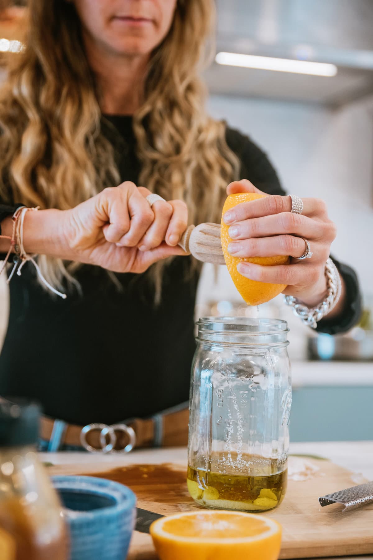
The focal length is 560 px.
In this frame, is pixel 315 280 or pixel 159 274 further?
pixel 159 274

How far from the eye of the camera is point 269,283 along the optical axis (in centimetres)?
70

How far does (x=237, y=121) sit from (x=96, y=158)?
161cm

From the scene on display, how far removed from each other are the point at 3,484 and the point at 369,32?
2158 millimetres

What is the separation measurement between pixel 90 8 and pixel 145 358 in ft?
2.31

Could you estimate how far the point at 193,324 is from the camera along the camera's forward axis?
4.15ft

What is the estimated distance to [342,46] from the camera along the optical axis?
2.02m

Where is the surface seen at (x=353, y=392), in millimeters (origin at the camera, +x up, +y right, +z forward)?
(-443, 658, 2197)

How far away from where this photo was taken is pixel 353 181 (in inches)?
110

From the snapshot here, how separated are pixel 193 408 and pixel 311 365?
5.19 ft

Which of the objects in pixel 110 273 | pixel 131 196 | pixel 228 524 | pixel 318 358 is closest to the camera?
pixel 228 524

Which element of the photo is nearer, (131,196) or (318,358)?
(131,196)

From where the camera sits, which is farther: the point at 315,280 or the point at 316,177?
the point at 316,177

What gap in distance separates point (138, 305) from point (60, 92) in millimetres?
478

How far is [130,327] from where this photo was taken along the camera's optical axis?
1166 mm

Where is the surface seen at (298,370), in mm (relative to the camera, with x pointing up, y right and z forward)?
(-349, 436, 2160)

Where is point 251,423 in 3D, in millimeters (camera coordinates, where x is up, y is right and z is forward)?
(-177, 80, 686)

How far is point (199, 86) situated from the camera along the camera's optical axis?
4.23 feet

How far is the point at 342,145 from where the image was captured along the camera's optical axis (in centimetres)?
278

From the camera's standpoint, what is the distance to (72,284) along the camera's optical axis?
3.77ft

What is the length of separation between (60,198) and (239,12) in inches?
48.2

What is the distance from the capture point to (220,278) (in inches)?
106

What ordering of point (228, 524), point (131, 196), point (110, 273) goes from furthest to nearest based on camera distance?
point (110, 273) → point (131, 196) → point (228, 524)
